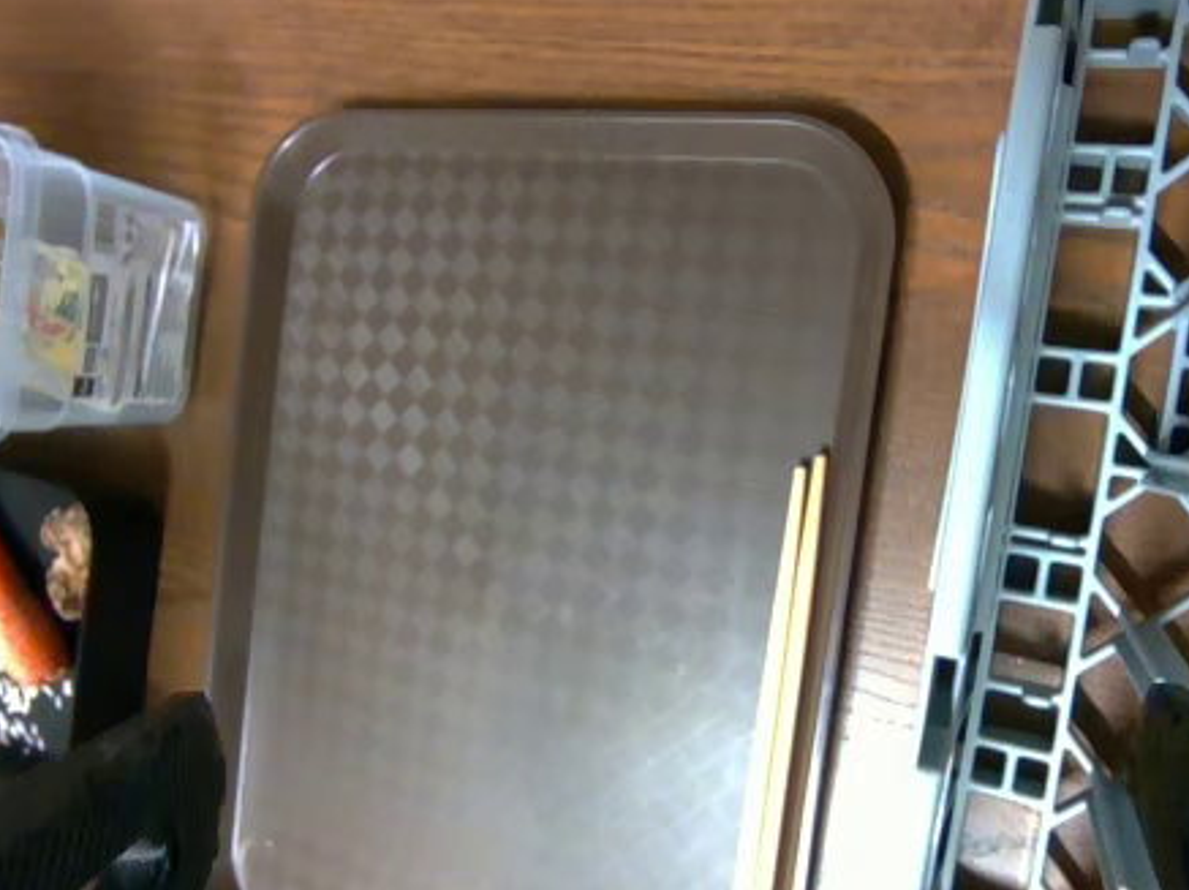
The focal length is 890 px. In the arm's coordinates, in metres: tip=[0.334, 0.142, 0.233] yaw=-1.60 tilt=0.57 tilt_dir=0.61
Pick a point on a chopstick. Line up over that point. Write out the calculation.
Chopstick: at (795, 578)
Where the gripper would land: (920, 553)
Error right in the image ≈ -0.046 m
Error up in the image ≈ -0.011 m
Image right, in the arm's axes = (cos(yaw), sin(yaw)) = (cos(-1.60), sin(-1.60)) = (-0.029, -1.000)
Image up, in the arm's axes = (-sin(yaw), cos(yaw)) = (1.000, -0.029)
Move = error right × image right + error up × image up = -0.046 × (-0.029, -1.000) + (-0.011) × (1.000, -0.029) = (-0.010, 0.046) m
Target = tip + move = (0.334, 0.142) + (-0.010, 0.046) = (0.324, 0.188) m
Length of the move = √((-0.010)² + 0.046²) = 0.047 m
Lined up before moving (within 0.02 m)? 0.047 ≥ 0.02, so no
